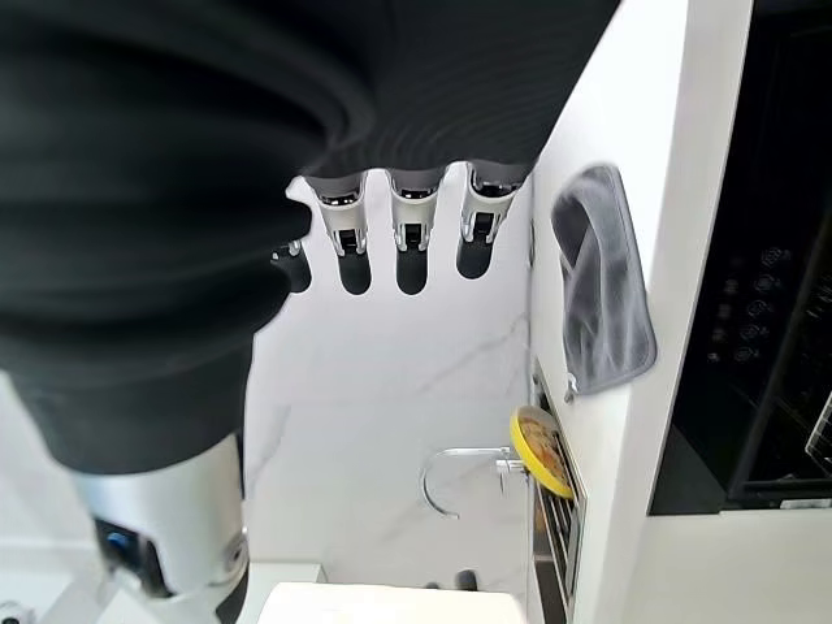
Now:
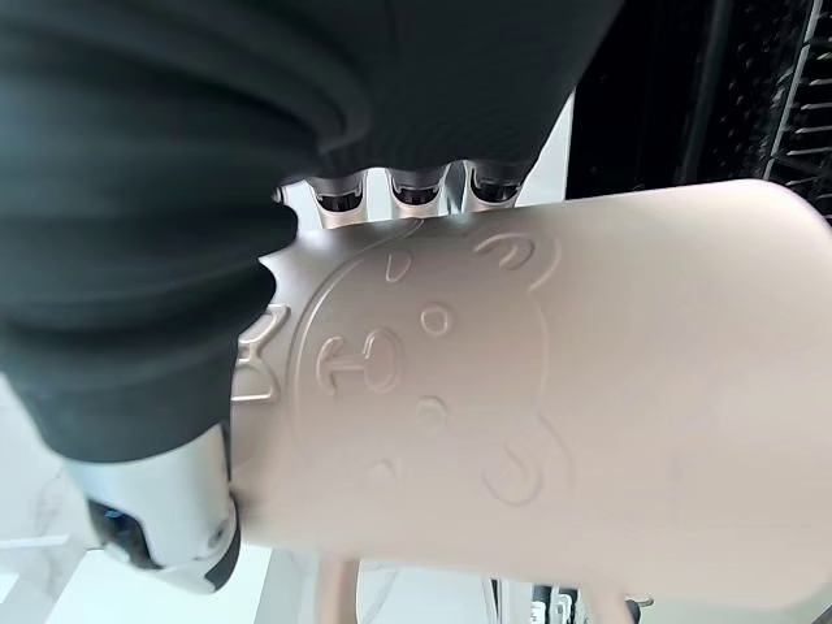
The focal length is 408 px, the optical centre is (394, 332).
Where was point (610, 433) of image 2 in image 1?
out of view
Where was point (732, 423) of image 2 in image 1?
out of view
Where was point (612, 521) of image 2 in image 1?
out of view
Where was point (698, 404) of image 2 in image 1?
out of view
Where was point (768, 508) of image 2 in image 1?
out of view
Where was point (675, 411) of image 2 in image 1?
out of view
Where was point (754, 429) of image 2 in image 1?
out of view
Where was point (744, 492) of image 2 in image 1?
out of view
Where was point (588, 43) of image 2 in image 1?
on the gripper
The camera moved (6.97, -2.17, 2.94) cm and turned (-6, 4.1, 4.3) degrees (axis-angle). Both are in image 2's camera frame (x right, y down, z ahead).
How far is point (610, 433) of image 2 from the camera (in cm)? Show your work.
Same point in image 1: out of view, so can't triangulate
Estimated depth ~ 7.4 cm
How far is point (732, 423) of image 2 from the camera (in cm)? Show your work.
Same point in image 1: out of view, so can't triangulate
Estimated depth ~ 6.9 cm
